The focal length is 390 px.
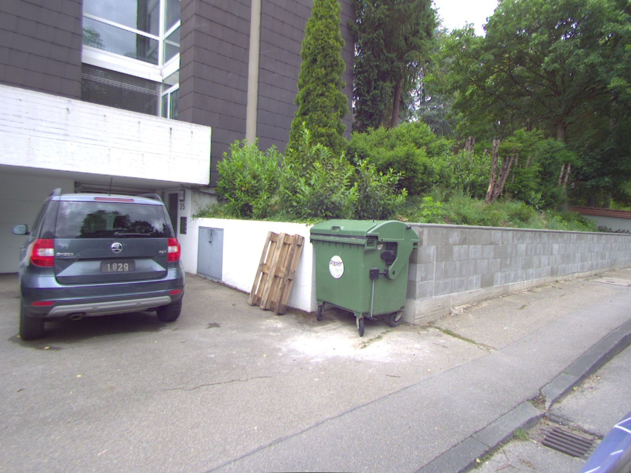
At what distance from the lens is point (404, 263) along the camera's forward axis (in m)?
5.19

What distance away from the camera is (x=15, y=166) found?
277 inches

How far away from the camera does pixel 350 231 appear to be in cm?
512

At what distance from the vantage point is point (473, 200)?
12287 mm

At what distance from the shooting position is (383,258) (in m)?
5.05

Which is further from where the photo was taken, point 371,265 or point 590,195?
point 590,195

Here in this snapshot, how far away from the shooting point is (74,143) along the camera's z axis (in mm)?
7424

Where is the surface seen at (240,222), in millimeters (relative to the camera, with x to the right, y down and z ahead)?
(-1466, -262, 7669)

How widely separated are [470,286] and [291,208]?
3.29 meters

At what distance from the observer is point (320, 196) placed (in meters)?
6.19

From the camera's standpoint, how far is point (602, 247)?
1174 centimetres

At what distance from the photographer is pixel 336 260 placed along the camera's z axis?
17.5 feet

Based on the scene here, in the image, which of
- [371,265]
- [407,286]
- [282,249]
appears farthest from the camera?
[282,249]

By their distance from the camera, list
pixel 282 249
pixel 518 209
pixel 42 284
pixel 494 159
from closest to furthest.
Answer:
pixel 42 284
pixel 282 249
pixel 518 209
pixel 494 159

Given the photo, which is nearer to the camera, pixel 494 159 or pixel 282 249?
pixel 282 249

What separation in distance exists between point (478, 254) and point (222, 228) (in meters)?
5.04

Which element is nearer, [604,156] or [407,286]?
[407,286]

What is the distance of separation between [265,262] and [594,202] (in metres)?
25.6

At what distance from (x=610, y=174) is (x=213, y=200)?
19.4 meters

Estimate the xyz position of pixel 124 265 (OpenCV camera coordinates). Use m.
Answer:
(-2.20, 0.32, 4.50)

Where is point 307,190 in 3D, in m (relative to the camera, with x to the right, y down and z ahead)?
(-0.14, -0.75, 6.62)

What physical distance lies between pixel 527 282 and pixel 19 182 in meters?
11.2

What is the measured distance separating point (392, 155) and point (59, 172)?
22.8 feet
